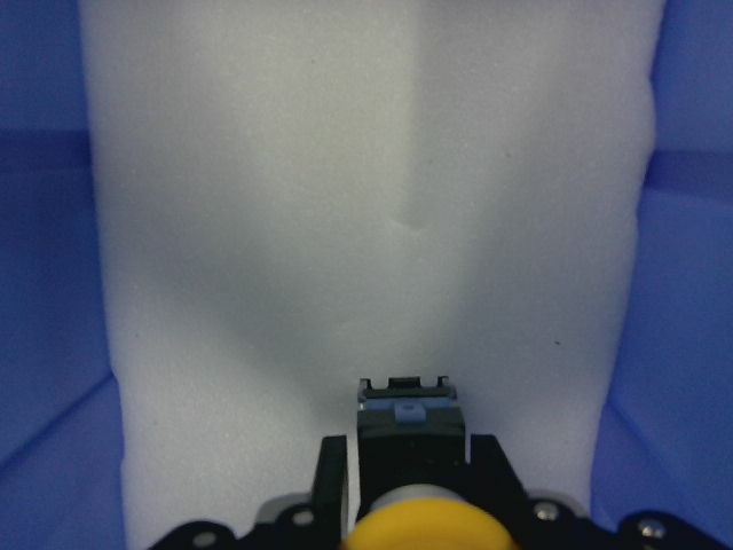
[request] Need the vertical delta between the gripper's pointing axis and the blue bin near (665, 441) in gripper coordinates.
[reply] up 1.2 centimeters
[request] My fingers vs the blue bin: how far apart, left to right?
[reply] right 7.2 centimeters
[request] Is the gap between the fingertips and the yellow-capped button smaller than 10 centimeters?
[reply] yes
